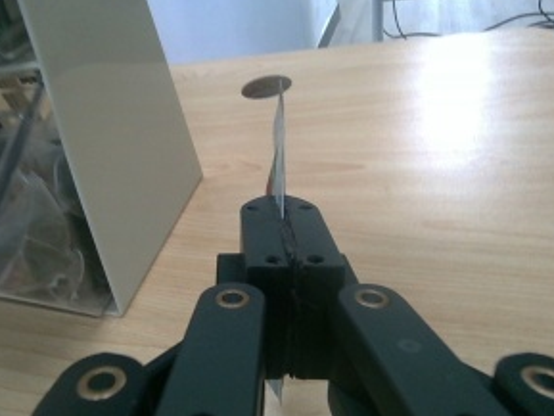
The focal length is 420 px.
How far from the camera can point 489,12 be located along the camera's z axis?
2074 millimetres

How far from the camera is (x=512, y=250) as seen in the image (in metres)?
0.217

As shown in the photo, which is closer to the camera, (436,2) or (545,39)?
(545,39)

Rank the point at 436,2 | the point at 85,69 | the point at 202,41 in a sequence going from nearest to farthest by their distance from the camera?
the point at 85,69, the point at 202,41, the point at 436,2

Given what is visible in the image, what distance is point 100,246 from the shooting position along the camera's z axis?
0.199 meters

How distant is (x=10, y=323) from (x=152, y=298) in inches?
3.40

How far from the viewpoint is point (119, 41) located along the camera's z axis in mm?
208

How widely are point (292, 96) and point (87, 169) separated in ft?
0.766

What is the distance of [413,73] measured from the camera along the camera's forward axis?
1.225ft

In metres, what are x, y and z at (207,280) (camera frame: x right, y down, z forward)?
(-0.039, 0.041, 0.230)

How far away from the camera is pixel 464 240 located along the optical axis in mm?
225

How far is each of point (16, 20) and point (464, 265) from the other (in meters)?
0.229

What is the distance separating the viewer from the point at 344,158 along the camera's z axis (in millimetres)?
297

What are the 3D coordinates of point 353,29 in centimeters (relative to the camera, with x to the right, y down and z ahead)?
(39.1, -92.3, 218.7)

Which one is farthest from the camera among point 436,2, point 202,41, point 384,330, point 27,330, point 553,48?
point 436,2

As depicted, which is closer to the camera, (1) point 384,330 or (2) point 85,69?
(1) point 384,330

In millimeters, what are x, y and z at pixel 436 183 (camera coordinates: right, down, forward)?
(96, -15, 262)

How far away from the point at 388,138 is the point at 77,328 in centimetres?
23.6

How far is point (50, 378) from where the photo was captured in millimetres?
197

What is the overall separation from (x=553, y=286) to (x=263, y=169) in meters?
0.181

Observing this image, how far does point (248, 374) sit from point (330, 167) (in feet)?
0.819

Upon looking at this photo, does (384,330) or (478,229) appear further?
(478,229)

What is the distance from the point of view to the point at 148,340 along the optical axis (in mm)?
207
